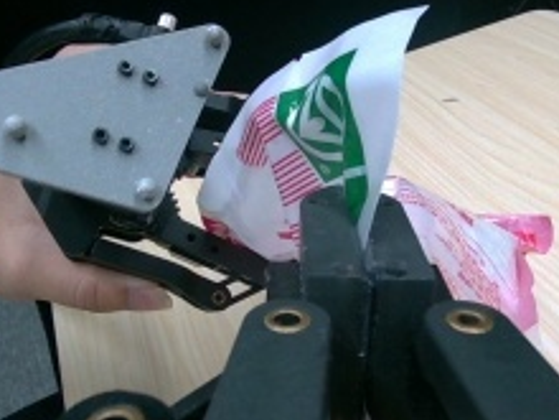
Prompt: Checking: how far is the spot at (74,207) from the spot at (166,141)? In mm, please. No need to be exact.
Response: 60

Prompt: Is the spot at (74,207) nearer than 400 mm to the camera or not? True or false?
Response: true

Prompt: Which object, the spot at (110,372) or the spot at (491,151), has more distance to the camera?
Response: spot at (491,151)

